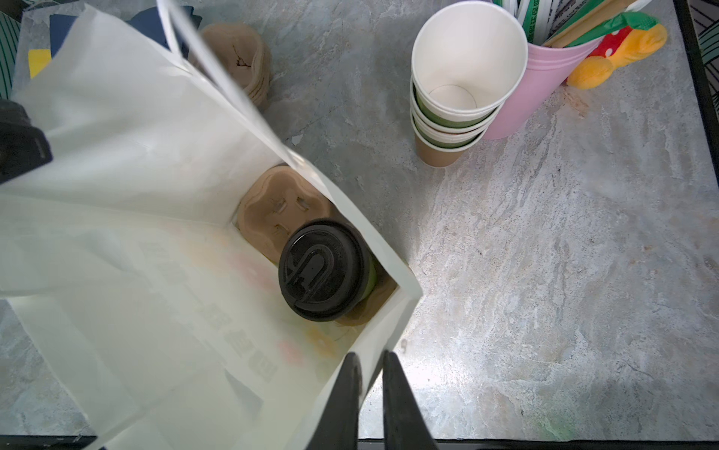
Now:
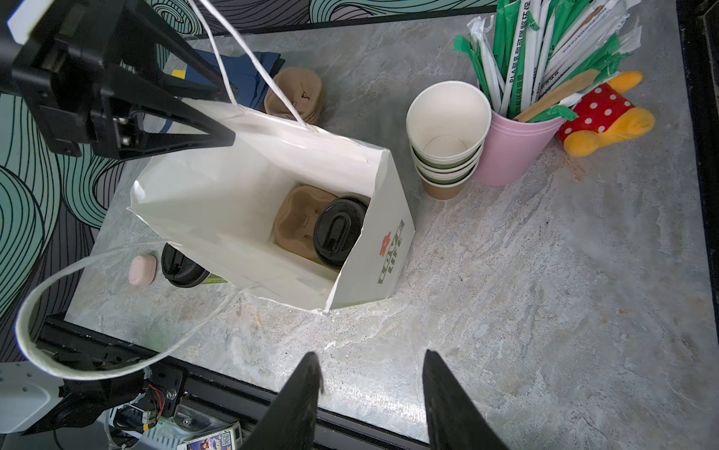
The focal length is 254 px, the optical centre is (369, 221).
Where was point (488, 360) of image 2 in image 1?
[525, 334]
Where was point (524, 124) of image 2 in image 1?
[558, 51]
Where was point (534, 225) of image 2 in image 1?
[547, 175]
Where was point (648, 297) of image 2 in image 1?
[668, 227]
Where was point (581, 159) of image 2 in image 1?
[583, 92]
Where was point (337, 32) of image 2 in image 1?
out of view
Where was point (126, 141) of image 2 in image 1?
moved
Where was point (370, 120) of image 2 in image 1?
[334, 83]
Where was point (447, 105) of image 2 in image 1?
[454, 40]
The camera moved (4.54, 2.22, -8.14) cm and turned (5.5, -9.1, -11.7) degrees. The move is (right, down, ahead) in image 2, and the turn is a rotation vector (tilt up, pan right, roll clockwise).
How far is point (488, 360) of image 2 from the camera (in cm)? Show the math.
Match in image 1: (525, 334)
Lens distortion: small, but non-square pixels can throw off triangulation
Estimated depth ≈ 35.5 cm
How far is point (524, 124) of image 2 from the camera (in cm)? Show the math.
Match in image 1: (558, 51)
Lens distortion: small, but non-square pixels can throw off triangulation
Estimated depth ≈ 26.9 cm
